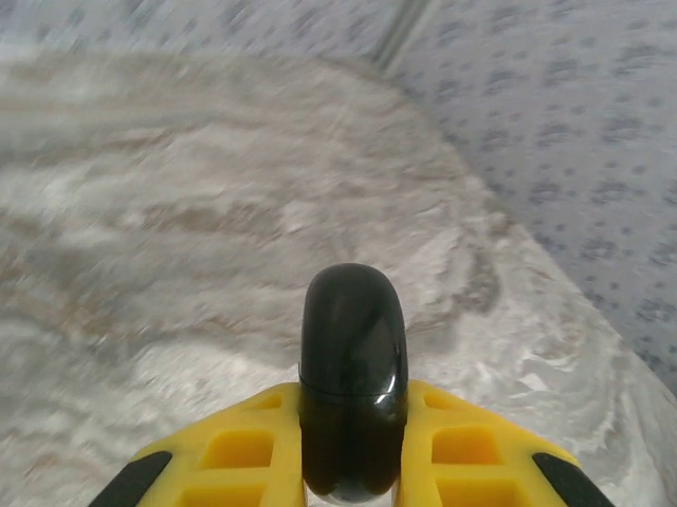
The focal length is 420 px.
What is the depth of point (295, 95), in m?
0.516
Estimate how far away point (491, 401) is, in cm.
38.0
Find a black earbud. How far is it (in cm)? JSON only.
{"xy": [353, 372], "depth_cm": 6.9}
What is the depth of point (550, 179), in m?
0.633
